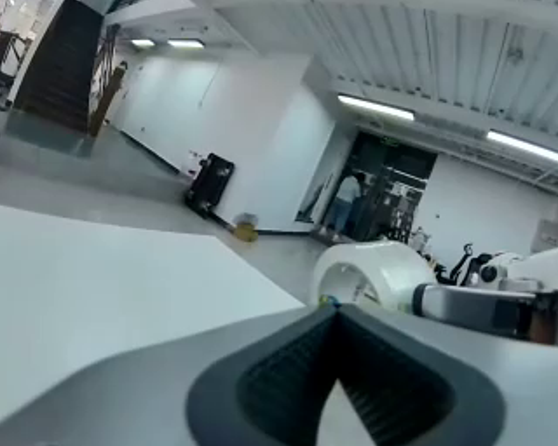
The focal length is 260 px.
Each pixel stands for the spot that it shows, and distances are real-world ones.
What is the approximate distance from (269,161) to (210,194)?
107.4cm

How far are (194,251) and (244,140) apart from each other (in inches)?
140.10

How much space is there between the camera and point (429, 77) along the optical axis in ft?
9.176

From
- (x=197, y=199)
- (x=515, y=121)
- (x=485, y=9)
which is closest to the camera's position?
(x=485, y=9)

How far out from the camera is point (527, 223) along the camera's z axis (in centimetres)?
337.9

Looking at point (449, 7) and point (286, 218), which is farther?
point (286, 218)

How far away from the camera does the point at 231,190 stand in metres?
4.253

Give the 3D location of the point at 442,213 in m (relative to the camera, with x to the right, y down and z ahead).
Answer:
(2.913, -0.093, 4.160)

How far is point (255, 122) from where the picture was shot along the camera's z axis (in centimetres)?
409.1

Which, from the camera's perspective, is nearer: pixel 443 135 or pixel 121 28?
pixel 443 135

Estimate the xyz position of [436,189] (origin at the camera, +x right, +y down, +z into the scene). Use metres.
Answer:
(2.857, -0.556, 4.195)

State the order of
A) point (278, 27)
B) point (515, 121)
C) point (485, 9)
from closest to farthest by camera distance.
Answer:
point (485, 9) < point (515, 121) < point (278, 27)

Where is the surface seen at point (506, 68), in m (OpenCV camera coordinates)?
(2.380, -1.604, 1.805)

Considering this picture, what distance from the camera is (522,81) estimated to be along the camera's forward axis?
1.810m

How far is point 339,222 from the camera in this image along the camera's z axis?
5.084m

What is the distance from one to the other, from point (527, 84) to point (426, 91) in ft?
5.130

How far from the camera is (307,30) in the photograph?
3.102m

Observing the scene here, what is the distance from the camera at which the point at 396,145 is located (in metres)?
4.527

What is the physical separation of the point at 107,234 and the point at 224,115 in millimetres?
4146

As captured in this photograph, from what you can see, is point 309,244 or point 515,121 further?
point 309,244

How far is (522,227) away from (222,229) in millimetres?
5142

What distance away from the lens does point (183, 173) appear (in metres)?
4.509

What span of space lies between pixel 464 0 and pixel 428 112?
2263 mm
